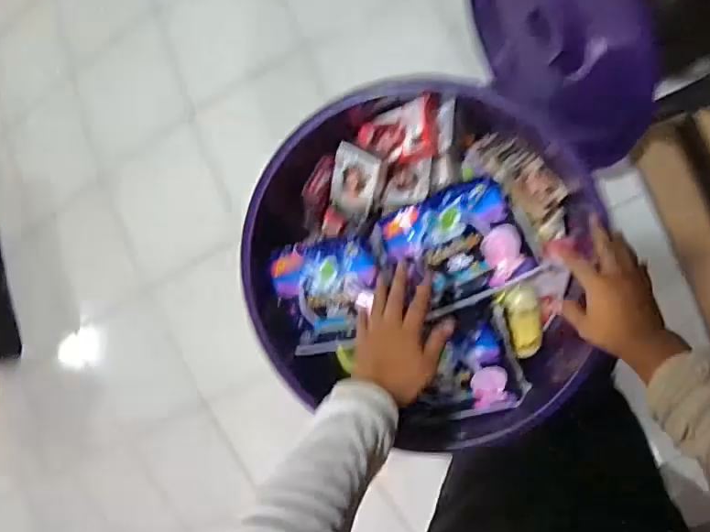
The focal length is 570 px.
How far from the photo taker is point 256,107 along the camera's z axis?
1.24m

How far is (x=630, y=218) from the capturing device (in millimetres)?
1027

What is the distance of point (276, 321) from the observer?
813 millimetres

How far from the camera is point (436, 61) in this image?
1.12 metres

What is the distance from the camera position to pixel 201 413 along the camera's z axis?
4.139 feet

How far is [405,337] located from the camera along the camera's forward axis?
0.57m

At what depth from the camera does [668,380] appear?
39.6 centimetres

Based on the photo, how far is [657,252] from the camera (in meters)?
1.01

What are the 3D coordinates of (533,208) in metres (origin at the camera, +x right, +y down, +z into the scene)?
(0.238, -0.077, 0.726)

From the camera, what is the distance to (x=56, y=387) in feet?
4.55

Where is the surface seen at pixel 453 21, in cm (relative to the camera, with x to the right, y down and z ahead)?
(18.7, -50.5, 107.5)

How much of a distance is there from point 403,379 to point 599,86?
1.821 feet

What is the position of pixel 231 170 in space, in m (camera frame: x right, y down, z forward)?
(-0.290, -0.211, 1.267)
